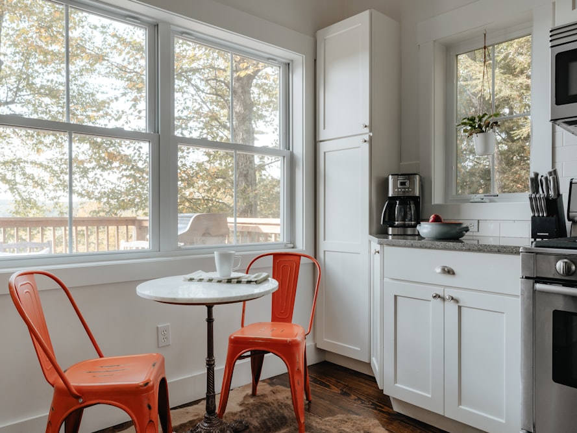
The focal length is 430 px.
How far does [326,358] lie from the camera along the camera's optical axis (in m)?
3.15

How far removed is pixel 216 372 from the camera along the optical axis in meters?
2.59

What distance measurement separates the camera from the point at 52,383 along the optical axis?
1520 millimetres

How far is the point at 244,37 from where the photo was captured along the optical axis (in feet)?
9.01

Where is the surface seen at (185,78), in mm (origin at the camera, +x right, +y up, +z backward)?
(-631, 842, -2619)

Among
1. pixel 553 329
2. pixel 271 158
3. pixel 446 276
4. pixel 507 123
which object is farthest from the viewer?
pixel 271 158

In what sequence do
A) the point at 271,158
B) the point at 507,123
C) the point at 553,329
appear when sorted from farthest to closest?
the point at 271,158 > the point at 507,123 > the point at 553,329

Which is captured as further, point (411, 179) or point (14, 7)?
point (411, 179)

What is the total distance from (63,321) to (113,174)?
792 mm

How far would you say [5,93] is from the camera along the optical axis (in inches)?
79.9

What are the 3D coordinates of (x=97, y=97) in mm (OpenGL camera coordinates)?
(-1018, 632, -2289)

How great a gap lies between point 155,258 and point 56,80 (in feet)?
3.41

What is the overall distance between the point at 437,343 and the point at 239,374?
4.19 feet

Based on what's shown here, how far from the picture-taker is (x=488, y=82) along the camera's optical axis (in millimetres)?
2672

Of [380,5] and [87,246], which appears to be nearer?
[87,246]

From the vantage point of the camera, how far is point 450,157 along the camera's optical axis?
2.84 metres

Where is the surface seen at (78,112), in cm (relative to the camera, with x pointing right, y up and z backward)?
(-108, 54, -223)

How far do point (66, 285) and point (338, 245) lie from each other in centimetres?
168

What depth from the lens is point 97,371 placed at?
166 centimetres

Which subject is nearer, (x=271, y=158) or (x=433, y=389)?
(x=433, y=389)

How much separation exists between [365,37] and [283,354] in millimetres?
2048

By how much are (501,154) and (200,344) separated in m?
2.16

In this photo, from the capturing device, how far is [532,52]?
2353 millimetres
